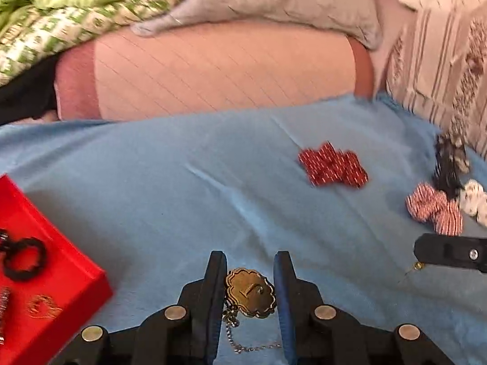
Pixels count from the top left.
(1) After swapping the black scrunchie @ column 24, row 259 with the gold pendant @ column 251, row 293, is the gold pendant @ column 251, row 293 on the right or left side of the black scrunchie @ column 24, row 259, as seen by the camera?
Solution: left
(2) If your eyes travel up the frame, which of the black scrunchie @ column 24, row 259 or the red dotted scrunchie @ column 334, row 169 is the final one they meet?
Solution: the red dotted scrunchie
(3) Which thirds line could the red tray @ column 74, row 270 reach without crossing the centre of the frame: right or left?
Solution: left
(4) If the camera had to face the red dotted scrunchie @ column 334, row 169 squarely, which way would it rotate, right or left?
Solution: right
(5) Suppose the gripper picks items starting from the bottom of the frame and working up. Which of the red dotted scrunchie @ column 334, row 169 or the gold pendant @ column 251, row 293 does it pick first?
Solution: the gold pendant
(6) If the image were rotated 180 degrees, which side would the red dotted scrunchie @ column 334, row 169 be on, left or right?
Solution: left
